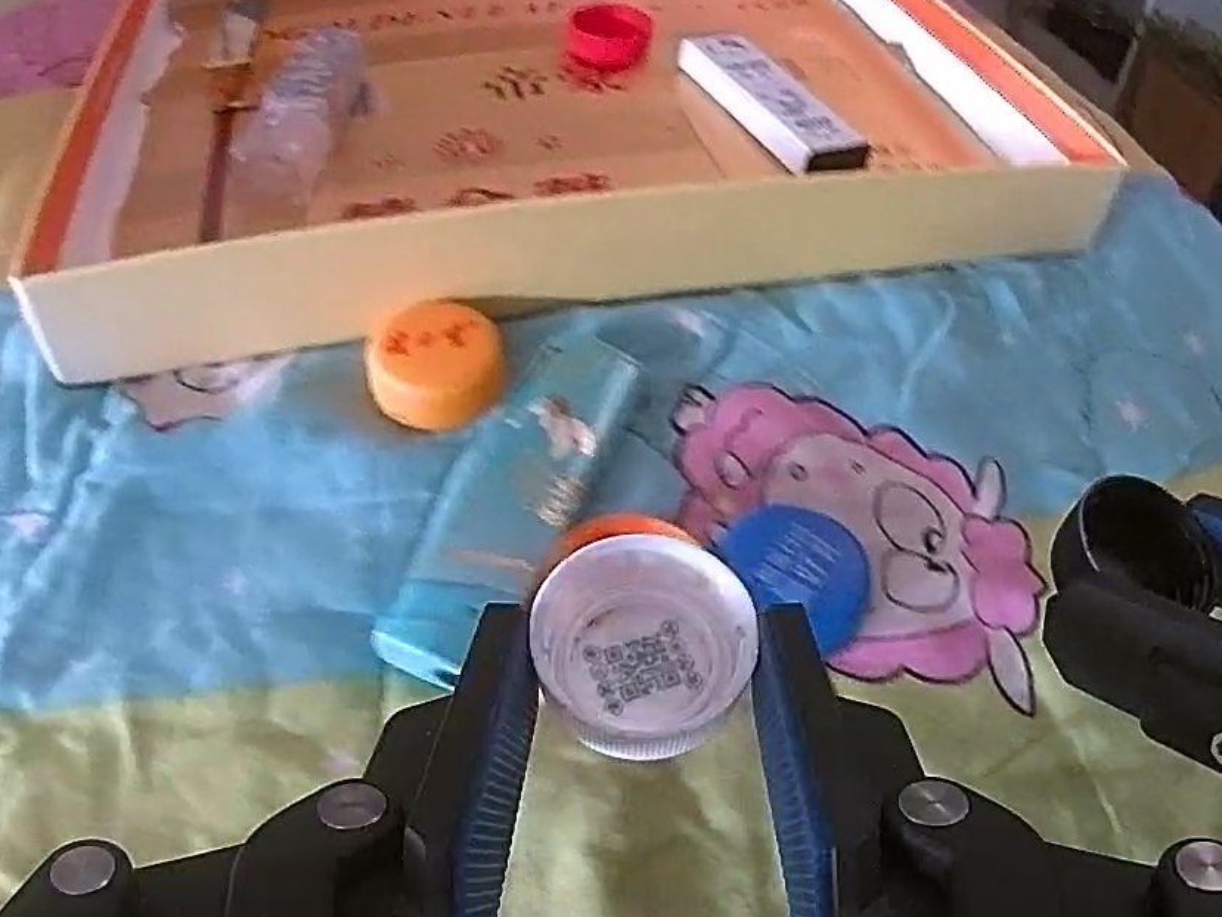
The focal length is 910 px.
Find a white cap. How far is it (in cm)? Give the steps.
Pixel: (638, 632)
Edge pixels: (561, 561), (720, 720)
Size in pixels = √((720 - 561)² + (720 - 561)²) = 225 px
Actual size ≈ 3.0 cm
Depth = focal length × actual size / size in pixels = 910 × 3.0 / 225 = 12.1 cm
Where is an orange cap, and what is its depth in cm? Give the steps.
Pixel: (433, 365)
Edge pixels: (366, 366), (505, 366)
Size in pixels = 505 - 366 = 139 px
Actual size ≈ 3.0 cm
Depth = focal length × actual size / size in pixels = 910 × 3.0 / 139 = 19.6 cm
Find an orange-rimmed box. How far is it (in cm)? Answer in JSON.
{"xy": [105, 312], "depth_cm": 17.5}
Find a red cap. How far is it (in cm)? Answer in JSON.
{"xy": [605, 33], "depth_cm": 31.6}
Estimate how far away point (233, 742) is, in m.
0.14
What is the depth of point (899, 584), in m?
0.17
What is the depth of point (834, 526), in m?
0.17
